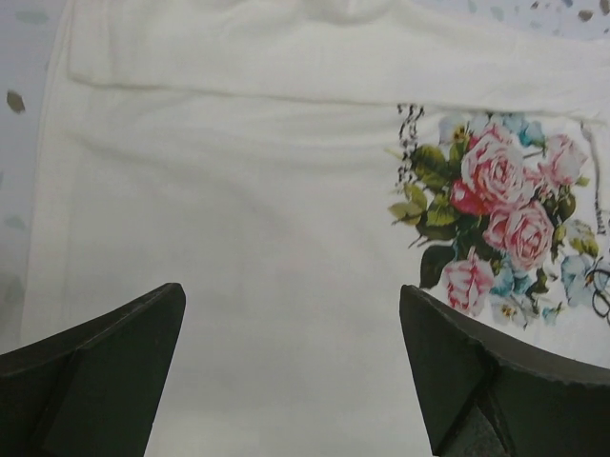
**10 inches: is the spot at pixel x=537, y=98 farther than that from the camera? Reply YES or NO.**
YES.

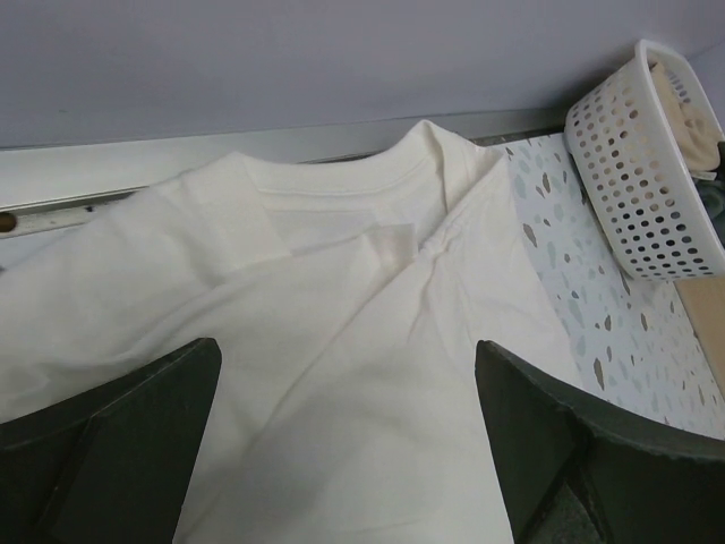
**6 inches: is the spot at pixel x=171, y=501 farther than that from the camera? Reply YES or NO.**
NO.

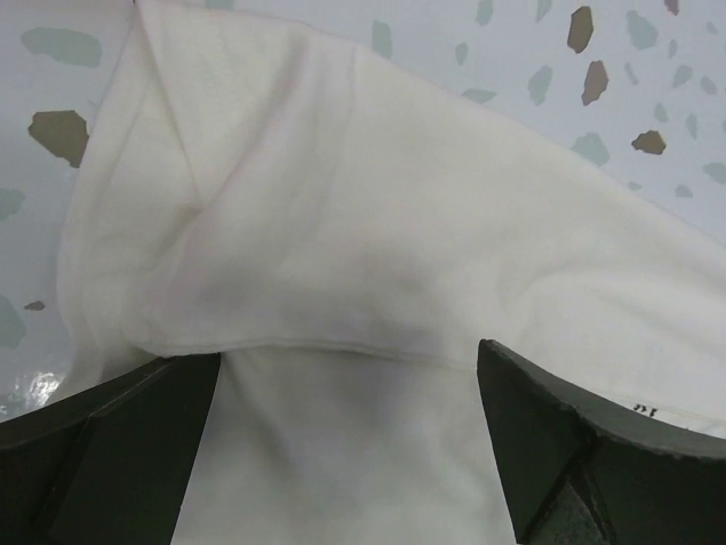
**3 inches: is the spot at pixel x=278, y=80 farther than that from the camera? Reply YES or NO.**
YES.

